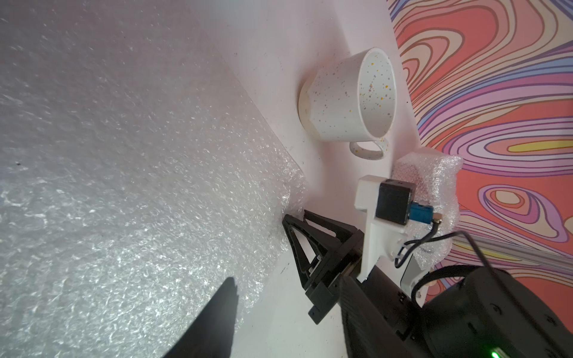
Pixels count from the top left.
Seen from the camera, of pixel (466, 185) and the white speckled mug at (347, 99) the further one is pixel (466, 185).
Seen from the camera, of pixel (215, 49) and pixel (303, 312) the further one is pixel (303, 312).
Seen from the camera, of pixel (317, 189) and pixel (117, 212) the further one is pixel (317, 189).
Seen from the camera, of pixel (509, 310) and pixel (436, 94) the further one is pixel (436, 94).
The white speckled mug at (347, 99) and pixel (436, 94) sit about 0.455 metres from each other.
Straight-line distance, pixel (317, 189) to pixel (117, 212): 0.232 metres.
